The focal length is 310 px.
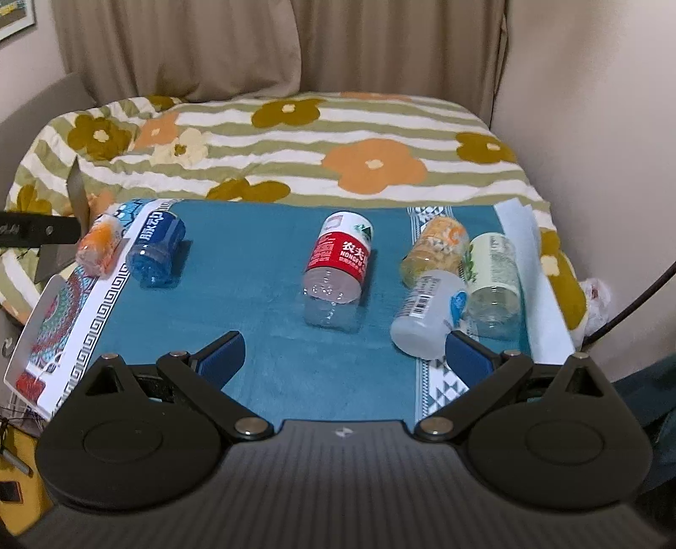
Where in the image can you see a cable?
(633,304)

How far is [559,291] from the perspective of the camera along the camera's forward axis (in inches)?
18.97

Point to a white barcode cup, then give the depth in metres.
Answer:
(426, 314), 0.270 metres

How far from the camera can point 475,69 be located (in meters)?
1.166

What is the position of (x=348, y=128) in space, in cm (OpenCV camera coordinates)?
(1.9, -42.8, 97.1)

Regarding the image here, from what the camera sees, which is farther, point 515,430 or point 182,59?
point 182,59

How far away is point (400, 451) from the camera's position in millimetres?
49

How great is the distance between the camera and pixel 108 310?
33.4cm

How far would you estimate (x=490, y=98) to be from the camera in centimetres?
118.6

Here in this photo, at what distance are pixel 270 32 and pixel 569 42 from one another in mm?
1112

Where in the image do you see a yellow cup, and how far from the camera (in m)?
[435, 249], 0.325 m

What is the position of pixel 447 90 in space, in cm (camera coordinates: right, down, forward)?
(49.4, -79.8, 127.9)

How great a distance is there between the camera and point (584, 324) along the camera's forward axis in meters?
0.487

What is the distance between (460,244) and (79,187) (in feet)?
3.302

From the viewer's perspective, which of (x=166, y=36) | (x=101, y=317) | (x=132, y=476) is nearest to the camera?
(x=132, y=476)

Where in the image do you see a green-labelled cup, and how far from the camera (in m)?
[492, 276], 0.297 m

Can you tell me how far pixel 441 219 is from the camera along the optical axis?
35.5cm

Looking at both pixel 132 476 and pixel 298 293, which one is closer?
pixel 132 476

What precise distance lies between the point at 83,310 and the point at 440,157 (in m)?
0.931

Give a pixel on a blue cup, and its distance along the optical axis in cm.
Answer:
[157,250], 33.5 cm

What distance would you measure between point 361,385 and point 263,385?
0.313ft

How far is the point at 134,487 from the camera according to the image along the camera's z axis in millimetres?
33

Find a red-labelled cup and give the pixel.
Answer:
[340,270]
